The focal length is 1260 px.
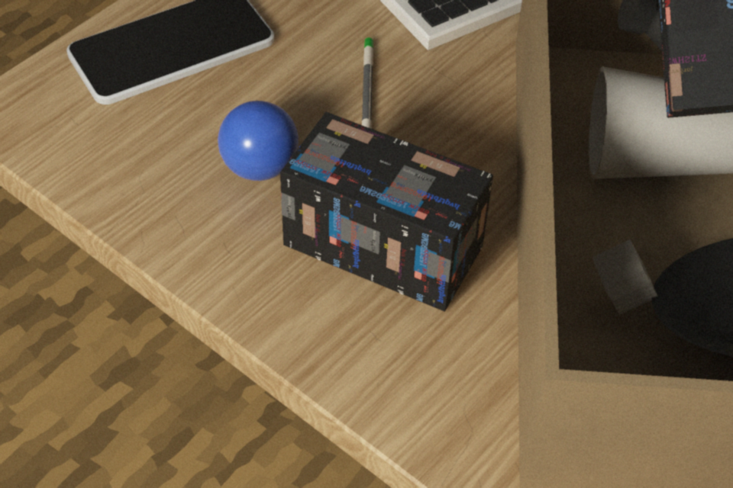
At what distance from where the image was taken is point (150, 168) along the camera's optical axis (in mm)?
914

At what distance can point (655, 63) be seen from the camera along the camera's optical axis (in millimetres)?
992

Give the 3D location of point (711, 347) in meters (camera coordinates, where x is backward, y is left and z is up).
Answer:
(-0.739, -0.202, -0.060)

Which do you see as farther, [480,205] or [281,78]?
[281,78]

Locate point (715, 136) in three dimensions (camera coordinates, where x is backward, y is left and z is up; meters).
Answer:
(-0.860, -0.238, 0.074)

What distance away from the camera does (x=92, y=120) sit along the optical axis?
0.943 m

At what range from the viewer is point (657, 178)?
0.915 meters

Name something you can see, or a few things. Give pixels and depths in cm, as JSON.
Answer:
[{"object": "ball", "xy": [257, 140], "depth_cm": 86.6}, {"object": "pen", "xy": [367, 82], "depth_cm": 96.5}]

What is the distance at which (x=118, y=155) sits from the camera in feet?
3.021

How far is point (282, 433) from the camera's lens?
1.775 m

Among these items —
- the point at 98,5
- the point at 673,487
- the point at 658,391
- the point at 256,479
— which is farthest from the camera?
the point at 98,5

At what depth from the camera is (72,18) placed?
91.34 inches

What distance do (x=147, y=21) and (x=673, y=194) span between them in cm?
42.9

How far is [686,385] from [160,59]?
1.645 ft

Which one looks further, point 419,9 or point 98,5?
point 98,5

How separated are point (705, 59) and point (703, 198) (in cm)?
14.8

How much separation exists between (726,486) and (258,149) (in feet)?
1.229

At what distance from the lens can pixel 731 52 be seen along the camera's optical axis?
0.781 m
